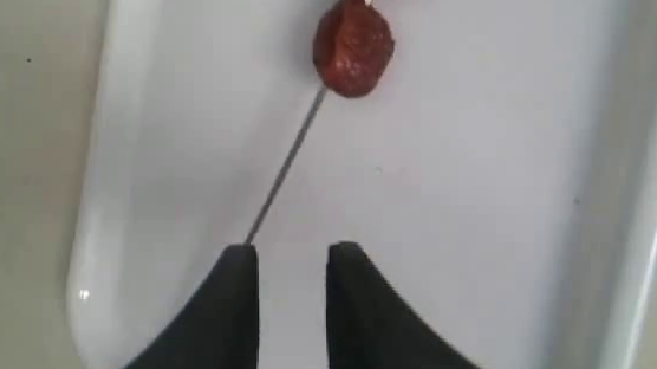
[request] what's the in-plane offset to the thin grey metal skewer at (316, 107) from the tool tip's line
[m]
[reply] Jog 0.009 metres to the right and 0.015 metres up.
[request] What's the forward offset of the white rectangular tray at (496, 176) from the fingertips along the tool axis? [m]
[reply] The white rectangular tray is 0.042 metres ahead.
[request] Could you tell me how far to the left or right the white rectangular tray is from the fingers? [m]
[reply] For the white rectangular tray: 0.056 metres to the right.
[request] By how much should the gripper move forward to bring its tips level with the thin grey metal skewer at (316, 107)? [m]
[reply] That'd be 0.073 metres.
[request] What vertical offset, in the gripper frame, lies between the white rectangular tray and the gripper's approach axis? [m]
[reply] Target offset 0.005 metres up.
